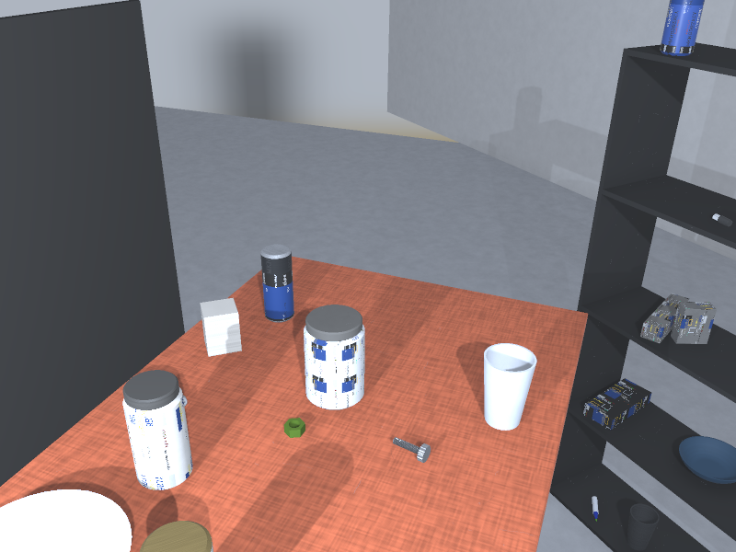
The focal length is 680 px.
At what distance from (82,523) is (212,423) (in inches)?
8.94

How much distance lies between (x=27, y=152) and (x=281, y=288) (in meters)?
0.490

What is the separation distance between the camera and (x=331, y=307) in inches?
39.19

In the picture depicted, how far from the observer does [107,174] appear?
4.407 feet

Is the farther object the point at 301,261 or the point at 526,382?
the point at 301,261

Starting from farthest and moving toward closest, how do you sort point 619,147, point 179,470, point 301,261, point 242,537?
1. point 619,147
2. point 301,261
3. point 179,470
4. point 242,537

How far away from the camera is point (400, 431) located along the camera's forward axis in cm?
95.8

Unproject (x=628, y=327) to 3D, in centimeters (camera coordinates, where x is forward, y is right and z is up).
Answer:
(162.1, 62.5, -12.5)

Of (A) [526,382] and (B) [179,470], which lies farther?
(A) [526,382]

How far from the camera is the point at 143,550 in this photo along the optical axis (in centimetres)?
62.4

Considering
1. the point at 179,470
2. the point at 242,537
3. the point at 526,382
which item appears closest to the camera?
the point at 242,537

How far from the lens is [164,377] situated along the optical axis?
82.6cm

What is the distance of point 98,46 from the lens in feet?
4.142

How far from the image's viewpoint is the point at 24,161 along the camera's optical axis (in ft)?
3.784

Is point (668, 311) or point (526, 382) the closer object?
point (526, 382)

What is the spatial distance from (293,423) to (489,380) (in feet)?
0.928

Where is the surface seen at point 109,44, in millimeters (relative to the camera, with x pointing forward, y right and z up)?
(1287, -491, 440)

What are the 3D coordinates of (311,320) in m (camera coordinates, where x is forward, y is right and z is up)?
(0.963, -0.081, -0.064)

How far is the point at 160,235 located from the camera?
153.7 cm

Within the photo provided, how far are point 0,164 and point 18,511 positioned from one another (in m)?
0.598

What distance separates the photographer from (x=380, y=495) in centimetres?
85.0

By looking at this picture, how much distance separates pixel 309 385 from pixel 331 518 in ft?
0.735

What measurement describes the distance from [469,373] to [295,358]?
0.284 m
